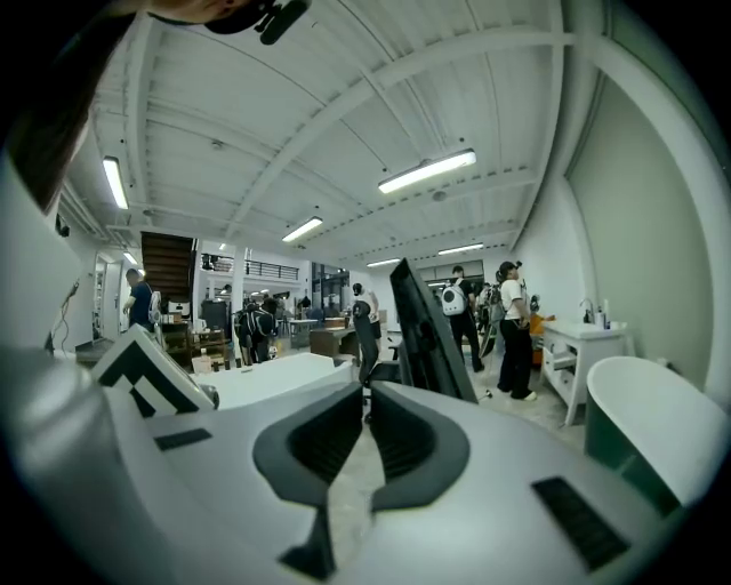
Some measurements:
camera-to-point at (480,175) distance: 6.5 ft
estimated depth of the point at (371,366): 4.9 ft
closer to camera (the point at (229,377) vs the point at (218,194)): the point at (229,377)
more distant: the point at (410,270) or the point at (265,234): the point at (265,234)
depth to the point at (246,190): 6.8 ft
